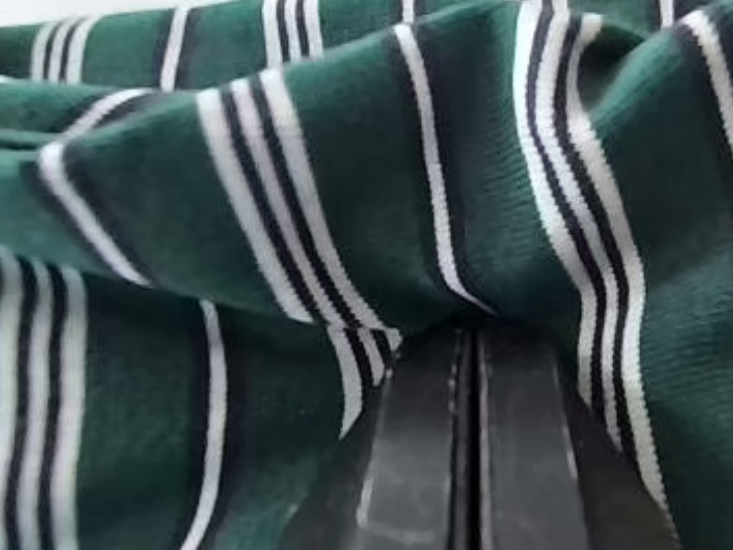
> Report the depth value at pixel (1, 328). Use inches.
3.4 in
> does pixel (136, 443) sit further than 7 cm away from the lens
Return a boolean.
true
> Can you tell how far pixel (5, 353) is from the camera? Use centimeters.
8.7 cm
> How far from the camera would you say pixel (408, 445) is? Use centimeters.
6.4 cm
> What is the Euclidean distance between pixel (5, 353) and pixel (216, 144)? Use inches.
1.5 in
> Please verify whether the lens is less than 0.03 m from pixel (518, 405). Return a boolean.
false
